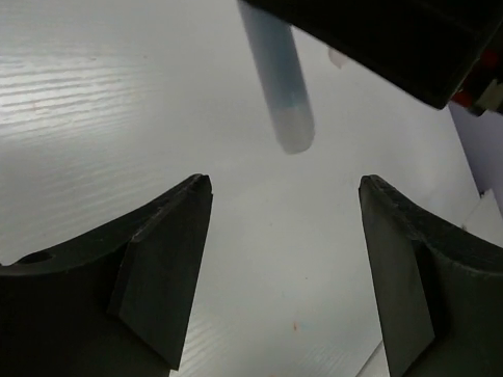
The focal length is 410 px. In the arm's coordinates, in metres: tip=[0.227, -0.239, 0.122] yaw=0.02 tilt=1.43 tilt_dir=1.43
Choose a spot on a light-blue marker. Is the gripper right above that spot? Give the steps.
Light-blue marker: pixel (270, 35)
Where the gripper would land: (129, 233)
Error right in the image ~ -0.025 m (measured in the arm's xy plane; from this camera angle, the point appears right of the landing spot)
Error up in the image ~ 0.043 m
Image right, in the arm's axes = (cos(yaw), sin(yaw)) = (cos(0.02), sin(0.02)) = (1.000, 0.020)
Image up, in the arm's axes = (-sin(yaw), cos(yaw)) = (-0.020, 1.000)
Move = error right * image right + error up * image up = -0.025 * (1.000, 0.020) + 0.043 * (-0.020, 1.000) = (-0.026, 0.042) m
Target = tip + move = (0.227, -0.239) + (-0.026, 0.042) = (0.201, -0.197) m
Length of the move = sqrt((-0.026)**2 + 0.042**2) = 0.049 m
Lined up (within 0.02 m)? 0.049 >= 0.02, so no
